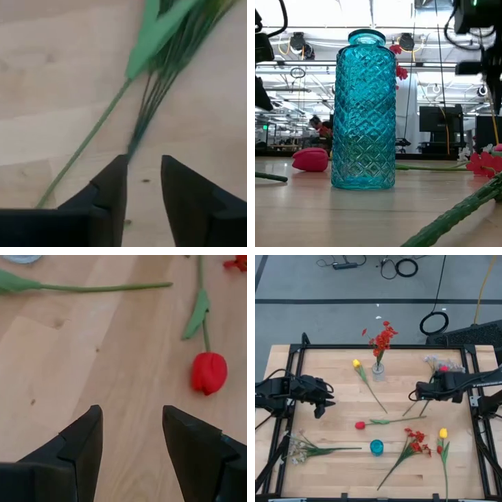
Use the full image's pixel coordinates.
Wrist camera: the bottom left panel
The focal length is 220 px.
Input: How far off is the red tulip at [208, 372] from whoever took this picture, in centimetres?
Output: Close to 23.4 cm.
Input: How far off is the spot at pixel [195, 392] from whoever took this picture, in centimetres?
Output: Close to 25.1 cm.
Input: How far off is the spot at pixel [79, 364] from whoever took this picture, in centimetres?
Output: Close to 22.9 cm.
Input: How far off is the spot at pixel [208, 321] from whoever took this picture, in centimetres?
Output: Close to 30.2 cm.
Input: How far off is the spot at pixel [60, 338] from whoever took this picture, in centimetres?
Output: Close to 23.5 cm.
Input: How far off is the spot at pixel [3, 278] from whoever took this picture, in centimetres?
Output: Close to 22.5 cm.
